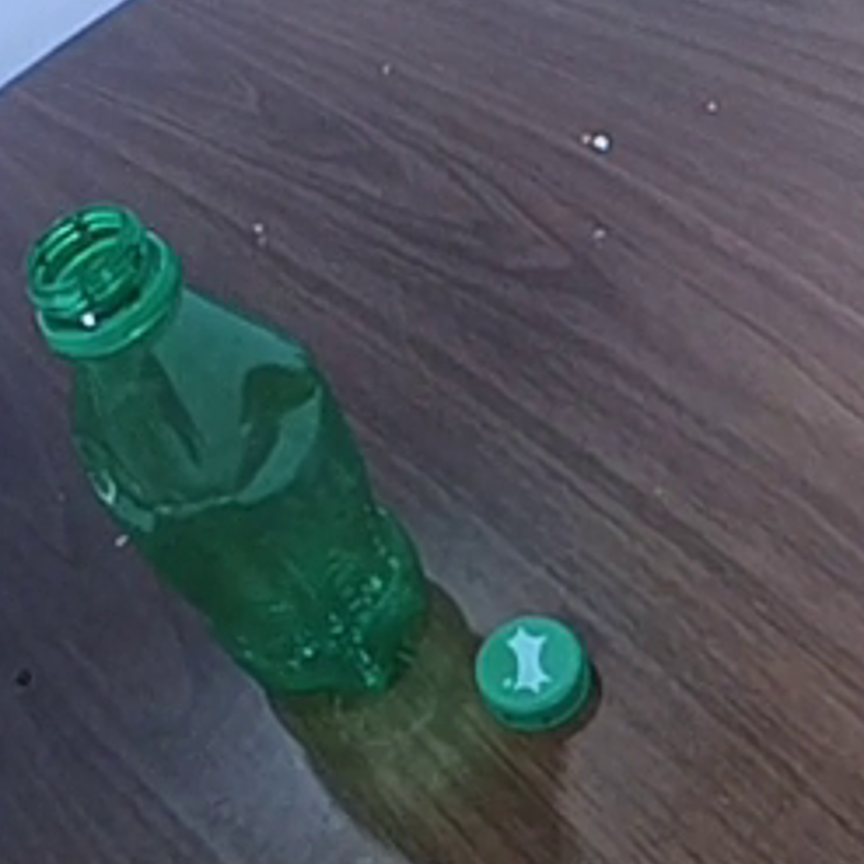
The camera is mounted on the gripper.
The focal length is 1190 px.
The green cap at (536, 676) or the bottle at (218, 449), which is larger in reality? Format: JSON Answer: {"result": "bottle"}
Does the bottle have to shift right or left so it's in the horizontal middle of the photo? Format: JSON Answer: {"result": "right"}
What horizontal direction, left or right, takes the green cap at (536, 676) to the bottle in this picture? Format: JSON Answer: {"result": "left"}
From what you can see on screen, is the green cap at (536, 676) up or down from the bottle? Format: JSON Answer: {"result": "down"}
